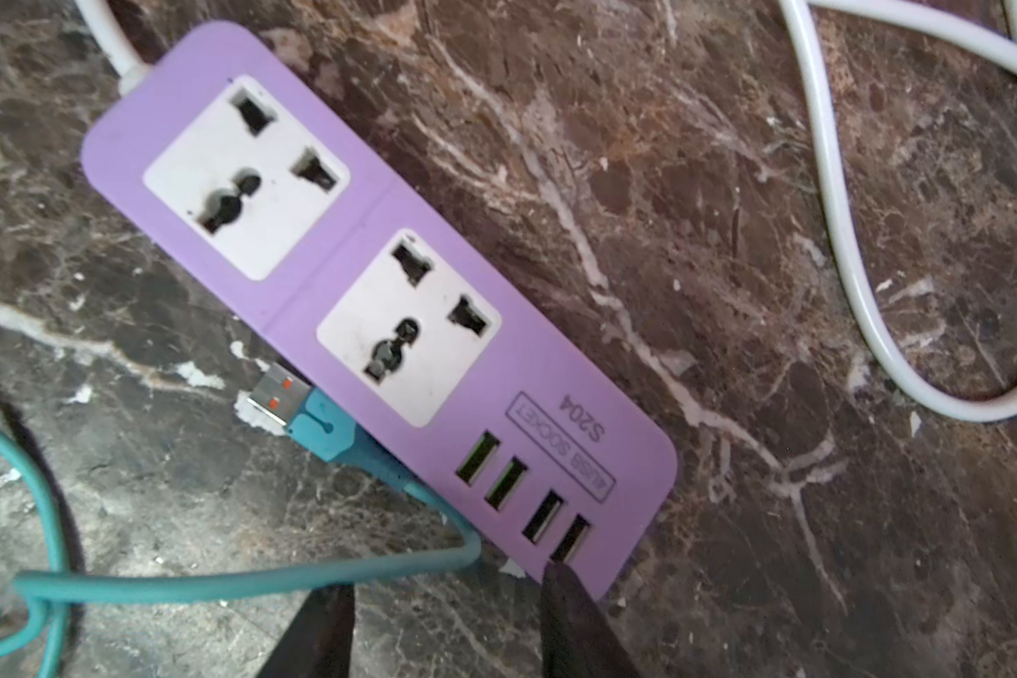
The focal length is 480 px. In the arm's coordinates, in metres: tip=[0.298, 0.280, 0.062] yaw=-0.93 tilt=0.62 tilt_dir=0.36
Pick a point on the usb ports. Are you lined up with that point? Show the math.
Usb ports: at (507, 484)
Going straight down, the gripper lands at: (414, 517)
Gap right in the image ≈ 0.020 m
Gap up in the image ≈ 0.014 m
Image right, in the arm's axes = (cos(yaw), sin(yaw)) = (cos(-0.93), sin(-0.93)) = (0.598, -0.802)
Image up, in the arm's axes = (-sin(yaw), cos(yaw)) = (0.802, 0.598)
Move = gap right × image right + gap up × image up = 0.020 × (0.598, -0.802) + 0.014 × (0.802, 0.598) = (0.023, -0.008) m
Goal = tip + move = (0.298, 0.280) + (0.023, -0.008) = (0.321, 0.272) m
Distance to move = √(0.023² + (-0.008)²) = 0.024 m
Lined up (within 0.02 m)? 0.024 ≥ 0.02, so no
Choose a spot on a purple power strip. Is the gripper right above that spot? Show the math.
Purple power strip: at (371, 214)
Going straight down, the gripper lands at: (414, 517)
Gap right in the image ≈ -0.017 m
Gap up in the image ≈ 0.075 m
Image right, in the arm's axes = (cos(yaw), sin(yaw)) = (cos(-0.93), sin(-0.93)) = (0.598, -0.802)
Image up, in the arm's axes = (-sin(yaw), cos(yaw)) = (0.802, 0.598)
Move = gap right × image right + gap up × image up = -0.017 × (0.598, -0.802) + 0.075 × (0.802, 0.598) = (0.050, 0.058) m
Goal = tip + move = (0.298, 0.280) + (0.050, 0.058) = (0.348, 0.338) m
Distance to move = √(0.050² + 0.058²) = 0.077 m
Lined up (within 0.02 m)? 0.077 ≥ 0.02, so no
